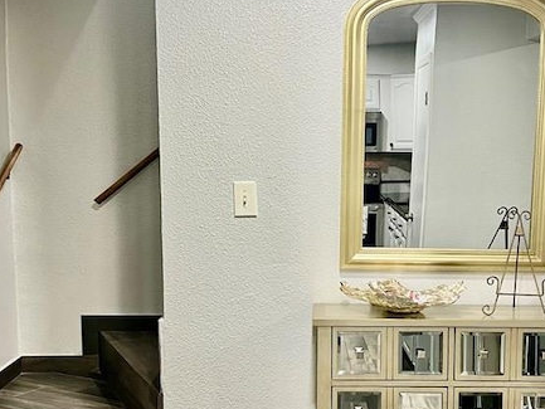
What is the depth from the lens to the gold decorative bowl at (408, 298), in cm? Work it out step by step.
Opposite edges: (339, 290), (460, 296)
Real span across the view ≈ 37.3 cm
Apparent span = √((460 - 339)² + (296 - 290)²) = 121 px
Focal length ≈ 840 px
Distance from the camera = focal length × real span / apparent span = 840 × 37.3 / 121 = 258.9 cm
